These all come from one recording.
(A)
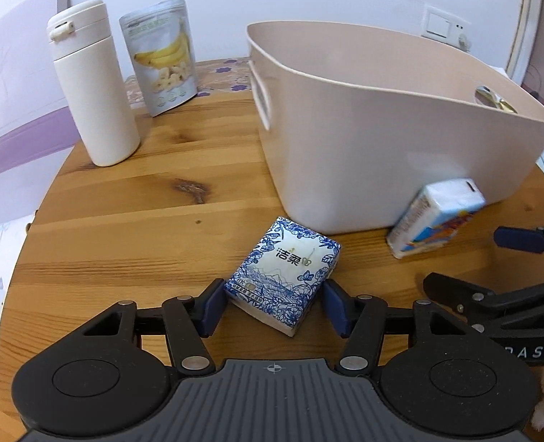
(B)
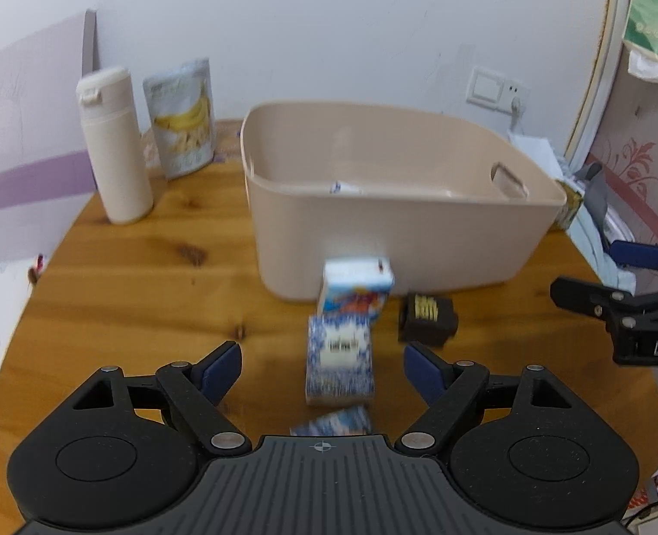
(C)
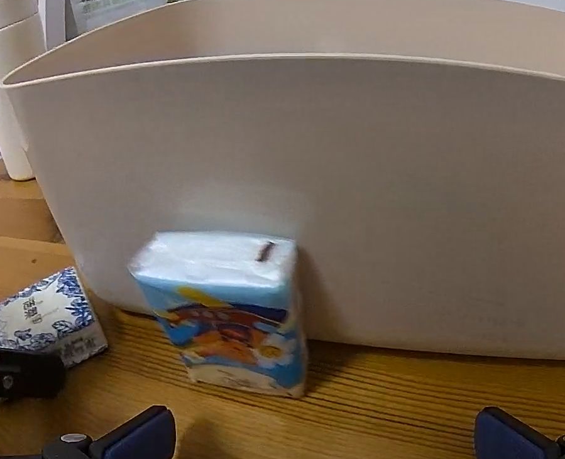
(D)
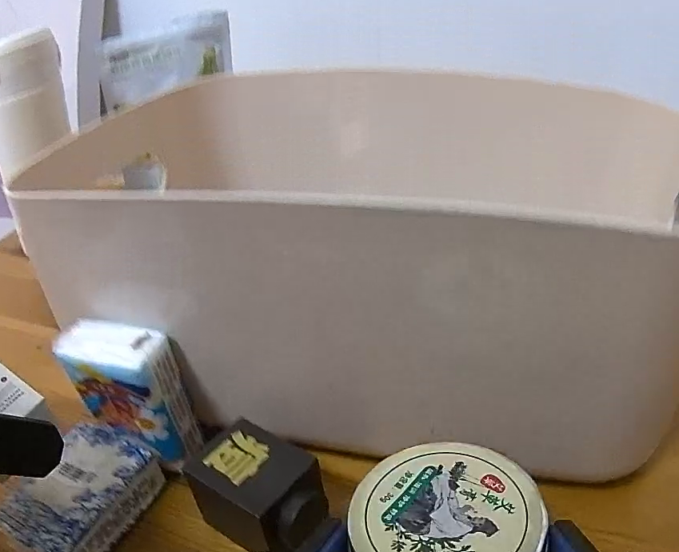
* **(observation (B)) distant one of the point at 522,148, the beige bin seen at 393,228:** point at 522,148
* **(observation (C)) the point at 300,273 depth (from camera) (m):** 0.15
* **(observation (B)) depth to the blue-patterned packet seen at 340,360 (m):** 0.22
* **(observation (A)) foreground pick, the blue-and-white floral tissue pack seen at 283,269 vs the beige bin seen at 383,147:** beige bin
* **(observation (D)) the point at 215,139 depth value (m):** 0.39
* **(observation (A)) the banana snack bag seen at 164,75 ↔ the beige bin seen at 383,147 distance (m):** 0.31
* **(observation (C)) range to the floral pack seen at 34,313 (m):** 0.19
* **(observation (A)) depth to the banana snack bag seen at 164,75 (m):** 0.29
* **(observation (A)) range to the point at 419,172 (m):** 0.13
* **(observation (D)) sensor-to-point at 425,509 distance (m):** 0.13
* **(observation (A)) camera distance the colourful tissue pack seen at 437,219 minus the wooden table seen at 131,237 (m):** -0.06
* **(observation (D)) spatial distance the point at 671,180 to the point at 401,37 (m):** 0.41
